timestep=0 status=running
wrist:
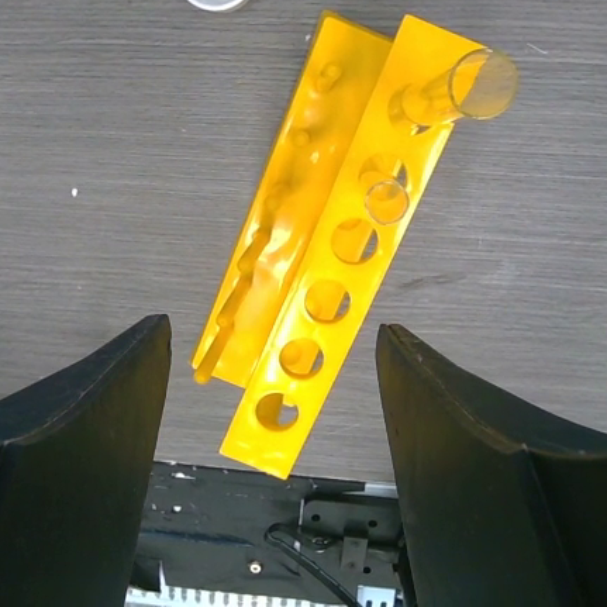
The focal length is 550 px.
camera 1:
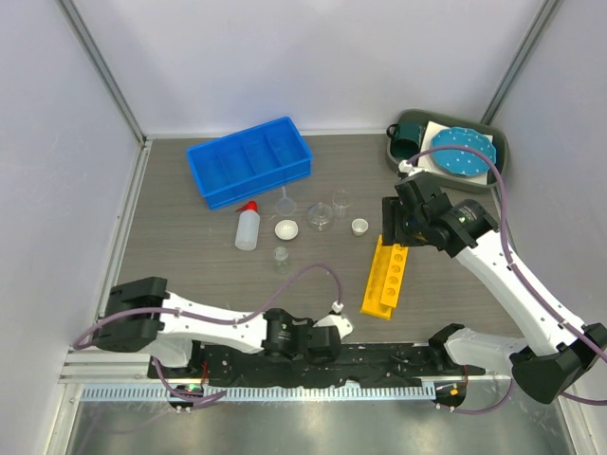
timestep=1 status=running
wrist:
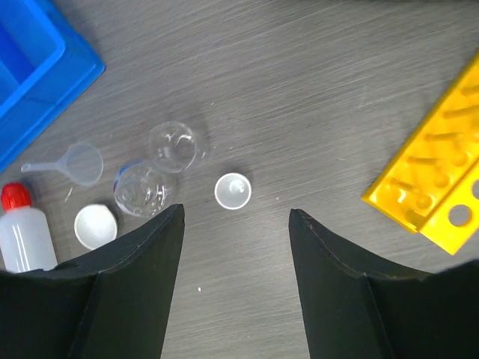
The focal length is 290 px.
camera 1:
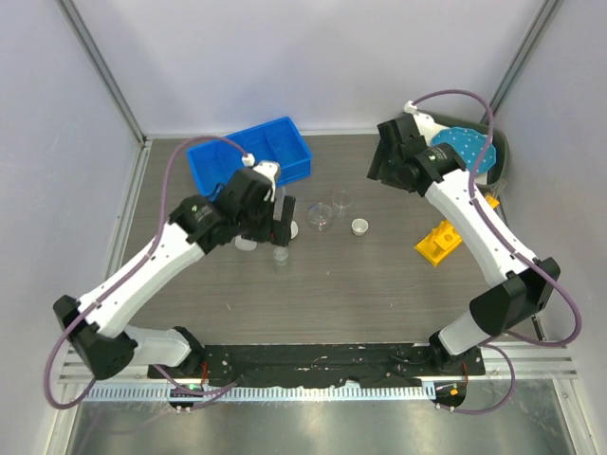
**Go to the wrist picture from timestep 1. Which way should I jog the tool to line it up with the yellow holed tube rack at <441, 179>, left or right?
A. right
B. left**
A

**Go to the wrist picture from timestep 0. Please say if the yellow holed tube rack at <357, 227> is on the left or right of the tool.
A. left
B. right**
B

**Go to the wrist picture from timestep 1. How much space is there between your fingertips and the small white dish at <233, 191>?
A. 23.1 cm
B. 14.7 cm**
A

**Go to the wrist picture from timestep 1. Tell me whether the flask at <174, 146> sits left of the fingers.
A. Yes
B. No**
A

